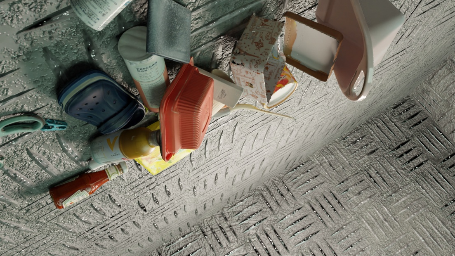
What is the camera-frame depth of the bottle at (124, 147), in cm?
84.2
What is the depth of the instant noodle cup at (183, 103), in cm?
77.9
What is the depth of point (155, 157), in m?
1.000
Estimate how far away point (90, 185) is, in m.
0.971
